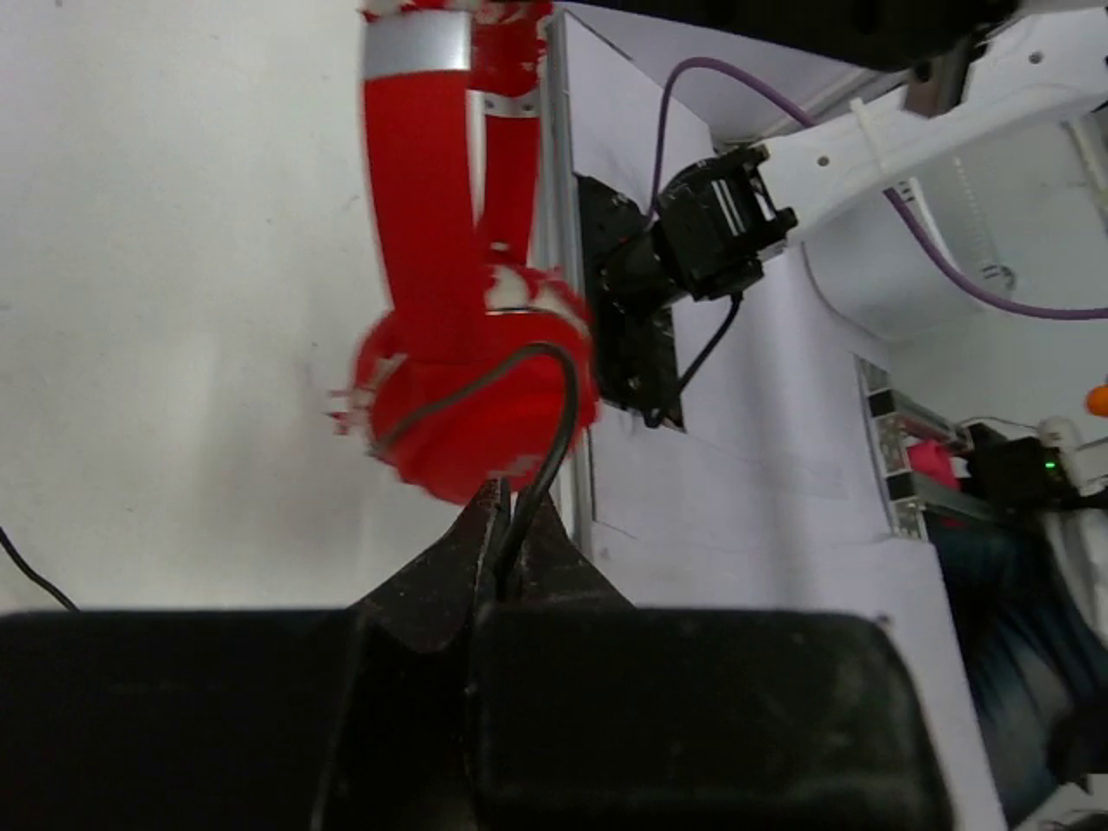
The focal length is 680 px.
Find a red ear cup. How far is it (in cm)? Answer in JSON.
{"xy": [494, 433], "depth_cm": 19.3}
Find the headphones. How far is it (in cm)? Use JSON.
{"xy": [456, 431], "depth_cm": 19.2}
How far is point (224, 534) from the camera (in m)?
0.303
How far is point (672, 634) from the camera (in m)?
0.034
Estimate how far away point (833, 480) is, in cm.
72.8
